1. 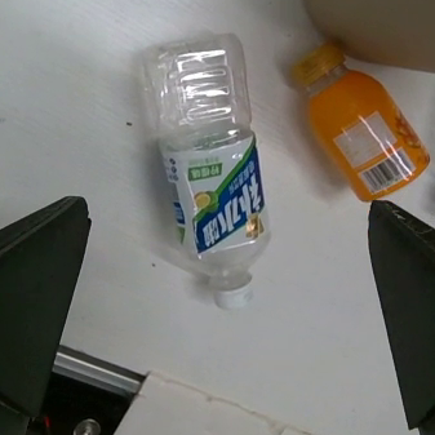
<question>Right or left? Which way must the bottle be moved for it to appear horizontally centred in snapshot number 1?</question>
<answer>Left</answer>
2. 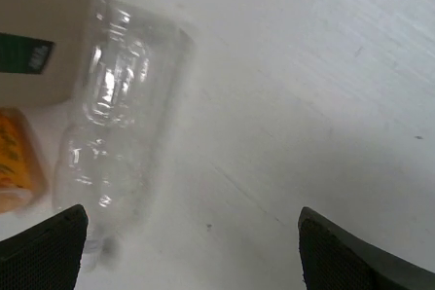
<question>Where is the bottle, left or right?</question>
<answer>Left</answer>
